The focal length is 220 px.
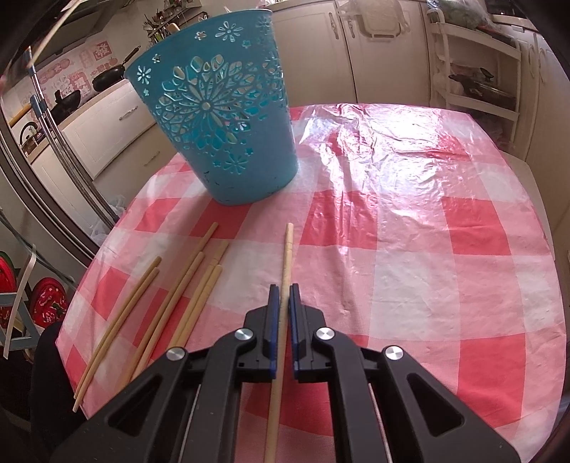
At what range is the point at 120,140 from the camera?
2.746 feet

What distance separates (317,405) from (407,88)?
1131 millimetres

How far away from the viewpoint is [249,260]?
0.516ft

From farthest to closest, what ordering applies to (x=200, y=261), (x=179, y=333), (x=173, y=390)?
(x=200, y=261) → (x=179, y=333) → (x=173, y=390)

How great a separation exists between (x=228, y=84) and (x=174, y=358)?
0.15 m

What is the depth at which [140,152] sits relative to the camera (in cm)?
100.2

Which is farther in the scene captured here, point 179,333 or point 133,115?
point 133,115

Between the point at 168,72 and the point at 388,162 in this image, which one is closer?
the point at 168,72

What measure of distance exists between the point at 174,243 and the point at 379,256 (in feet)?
0.59

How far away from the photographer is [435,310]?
0.10 m

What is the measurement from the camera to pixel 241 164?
16.6cm

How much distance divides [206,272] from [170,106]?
0.414 ft

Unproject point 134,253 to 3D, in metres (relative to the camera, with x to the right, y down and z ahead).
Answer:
(-0.171, 0.017, 0.205)

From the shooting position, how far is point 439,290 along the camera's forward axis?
0.10 metres

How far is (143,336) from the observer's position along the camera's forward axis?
0.442ft

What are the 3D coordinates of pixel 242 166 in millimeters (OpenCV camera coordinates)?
(-34, -58, 168)

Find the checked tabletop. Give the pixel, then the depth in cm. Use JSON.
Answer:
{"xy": [410, 249], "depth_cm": 12.6}

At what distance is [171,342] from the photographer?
124 mm
